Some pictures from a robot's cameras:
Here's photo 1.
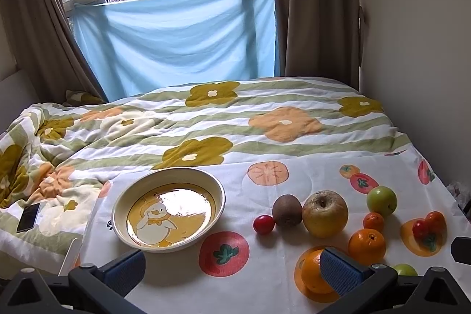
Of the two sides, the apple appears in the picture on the right.
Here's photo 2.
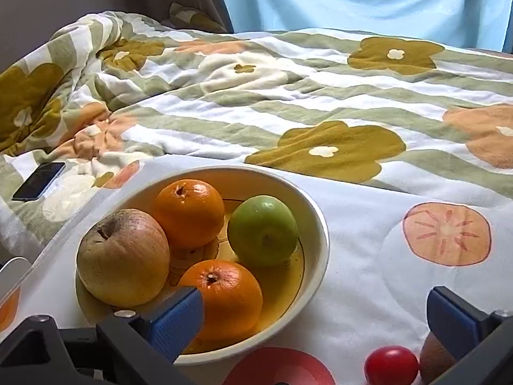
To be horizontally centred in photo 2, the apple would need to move right.
